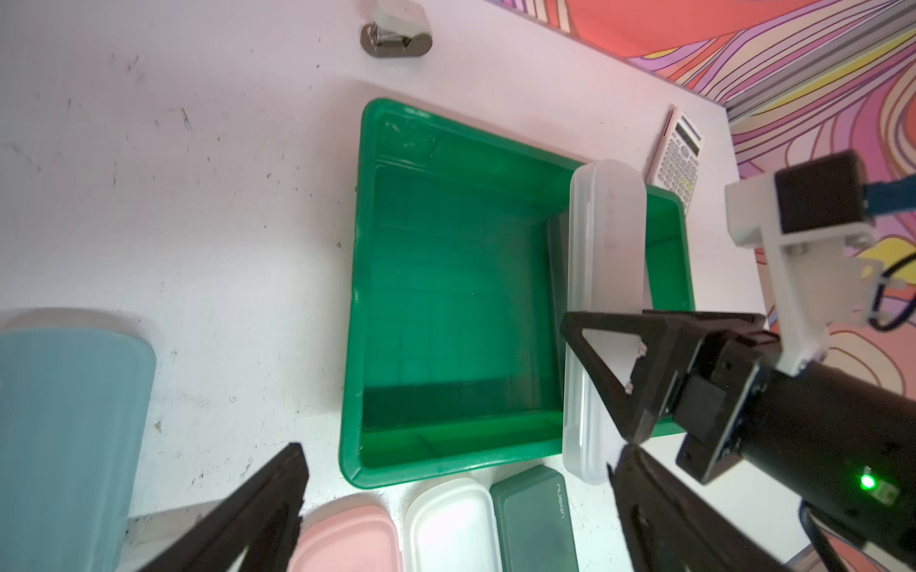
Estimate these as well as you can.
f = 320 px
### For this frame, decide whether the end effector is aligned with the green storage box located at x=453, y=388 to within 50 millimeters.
no

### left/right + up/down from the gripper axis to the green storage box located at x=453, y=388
left: 0.01 meters, down: 0.12 meters

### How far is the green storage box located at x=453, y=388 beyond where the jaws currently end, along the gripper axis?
about 0.15 meters

